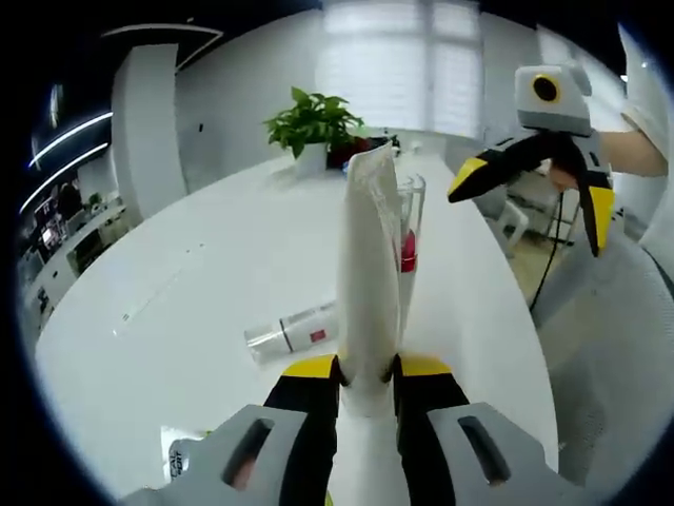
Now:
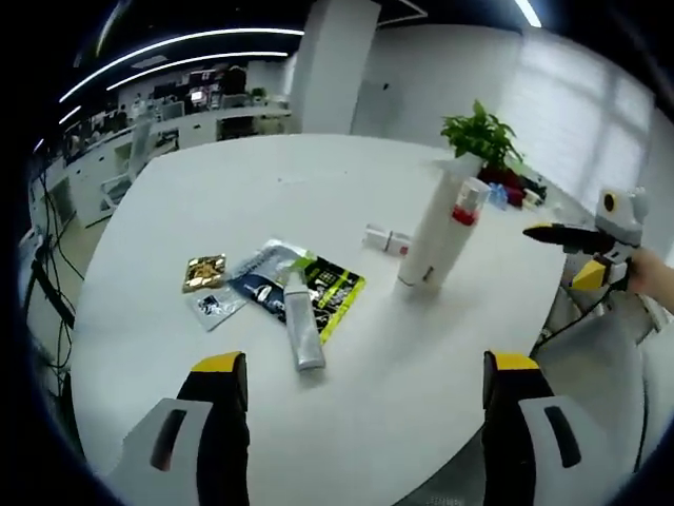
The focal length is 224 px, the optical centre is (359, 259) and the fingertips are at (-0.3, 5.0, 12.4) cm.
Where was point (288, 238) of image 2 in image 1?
[175, 420]
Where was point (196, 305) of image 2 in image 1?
out of view
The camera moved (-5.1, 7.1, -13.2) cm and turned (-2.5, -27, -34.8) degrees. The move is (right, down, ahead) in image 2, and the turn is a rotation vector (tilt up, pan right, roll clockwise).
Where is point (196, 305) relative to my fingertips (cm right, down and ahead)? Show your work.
In image 1: out of view, so can't triangulate
Estimated depth ≈ 21.4 cm
Right of the camera ≈ -19.8 cm
Down from the camera ≈ 5.5 cm
From the fingertips = (right, down, depth) - fingertips = (-19.8, 5.5, 21.4) - (-0.3, 5.0, 12.4) = (-19.5, 0.5, 9.0) cm
Between the fingers? no
